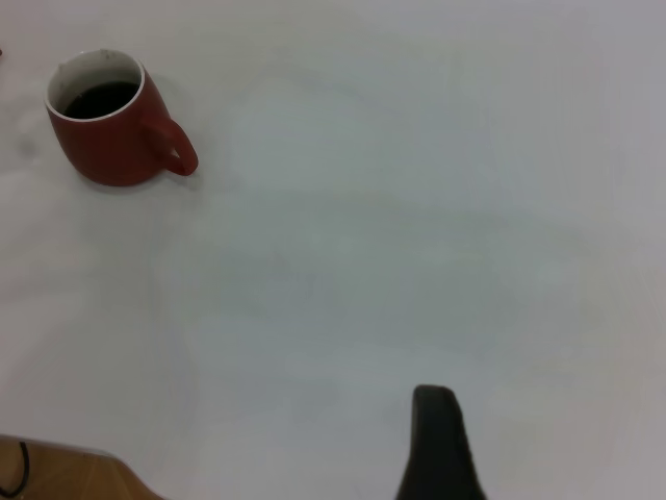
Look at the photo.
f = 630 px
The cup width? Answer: ~9.7 cm
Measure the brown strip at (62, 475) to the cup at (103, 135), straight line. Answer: ~26.3 cm
